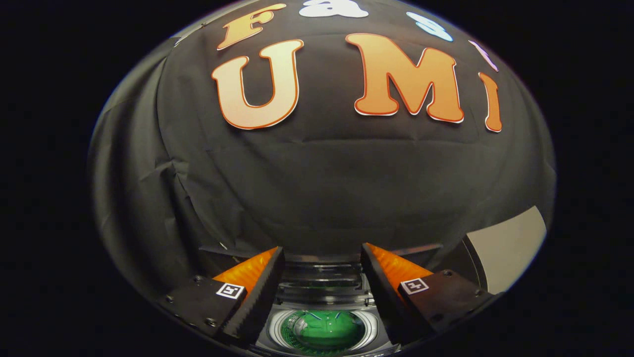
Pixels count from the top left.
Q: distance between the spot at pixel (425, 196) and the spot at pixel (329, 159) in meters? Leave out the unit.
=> 0.375
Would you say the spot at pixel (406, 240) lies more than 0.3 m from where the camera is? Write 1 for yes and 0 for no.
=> 1
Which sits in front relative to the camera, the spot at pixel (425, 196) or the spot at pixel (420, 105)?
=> spot at pixel (420, 105)
